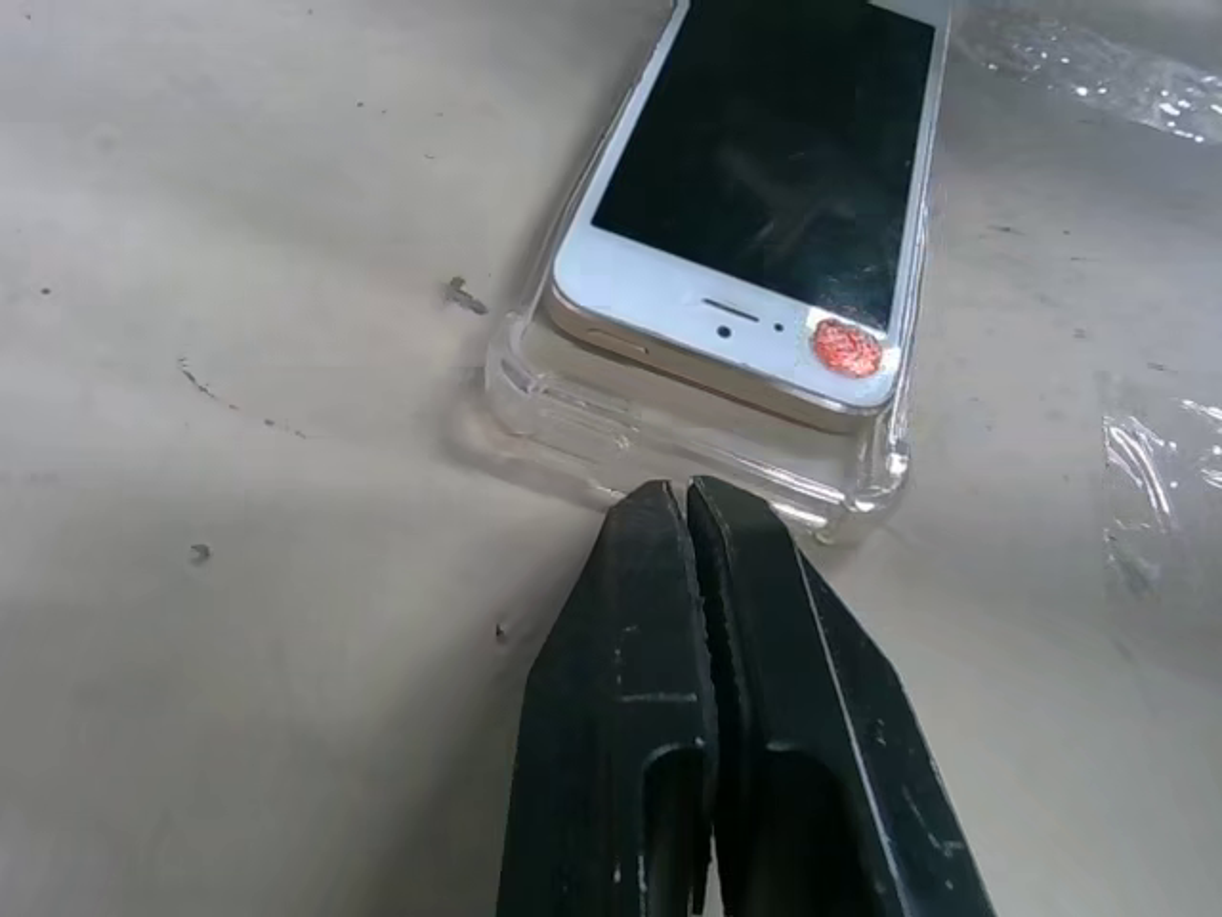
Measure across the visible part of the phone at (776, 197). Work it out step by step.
Physical size ≈ 5.8 cm
Edges: (590, 169), (922, 219)
Size in the image = √((922 − 590)² + (219 − 169)²) = 336 px
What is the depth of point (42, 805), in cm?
6.8
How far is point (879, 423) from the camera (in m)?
0.113
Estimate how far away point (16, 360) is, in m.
0.092
